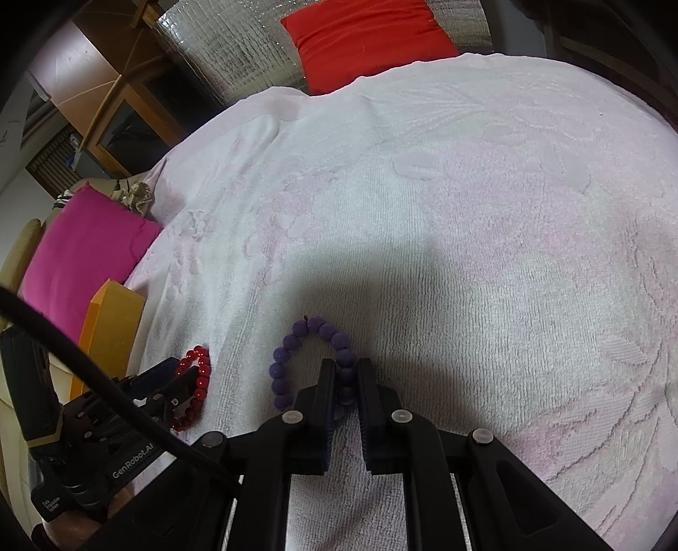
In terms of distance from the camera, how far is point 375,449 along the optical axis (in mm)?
65

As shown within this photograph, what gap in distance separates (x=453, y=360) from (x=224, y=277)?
19.1 centimetres

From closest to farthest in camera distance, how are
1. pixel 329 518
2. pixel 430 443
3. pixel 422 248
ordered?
1. pixel 430 443
2. pixel 329 518
3. pixel 422 248

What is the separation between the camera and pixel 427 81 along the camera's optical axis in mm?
283

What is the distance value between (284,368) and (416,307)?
0.078 metres

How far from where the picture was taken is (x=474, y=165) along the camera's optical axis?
149 mm

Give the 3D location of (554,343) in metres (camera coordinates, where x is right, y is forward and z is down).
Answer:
(0.092, 0.081, 0.027)

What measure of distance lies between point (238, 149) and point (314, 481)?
1.596ft

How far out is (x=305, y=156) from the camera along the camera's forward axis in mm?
267

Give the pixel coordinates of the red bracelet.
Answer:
(197, 381)

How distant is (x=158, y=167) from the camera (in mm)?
537

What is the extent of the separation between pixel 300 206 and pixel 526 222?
6.38 inches

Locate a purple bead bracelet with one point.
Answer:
[311, 327]

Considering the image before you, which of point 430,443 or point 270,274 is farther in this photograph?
point 270,274

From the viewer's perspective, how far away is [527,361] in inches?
3.31

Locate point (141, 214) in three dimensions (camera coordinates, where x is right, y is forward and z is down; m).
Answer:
(-0.492, 0.505, -0.164)

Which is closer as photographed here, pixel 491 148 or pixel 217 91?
pixel 491 148

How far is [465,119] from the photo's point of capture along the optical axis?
7.26 inches

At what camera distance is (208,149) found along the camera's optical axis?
0.451 metres
